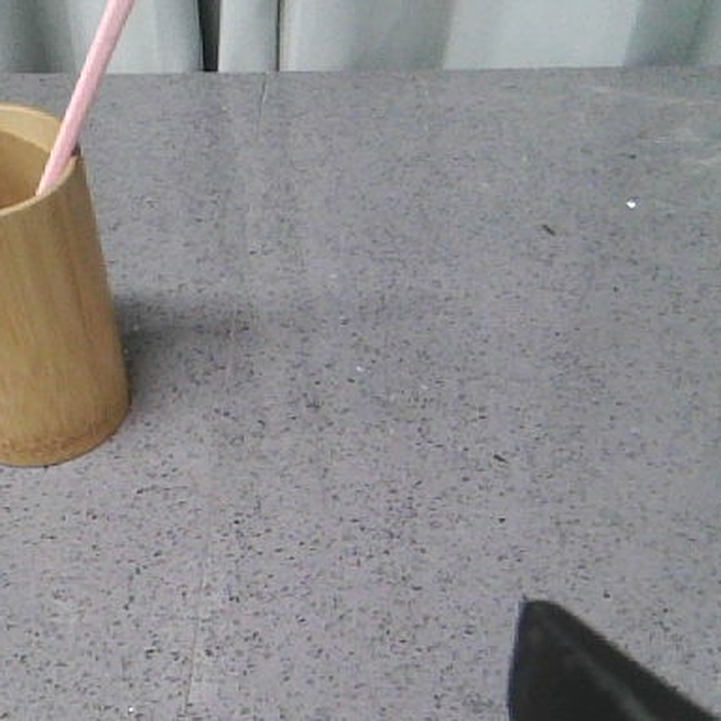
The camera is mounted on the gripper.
tool tip to the cylinder at pixel (x=6, y=284) (m): 0.245
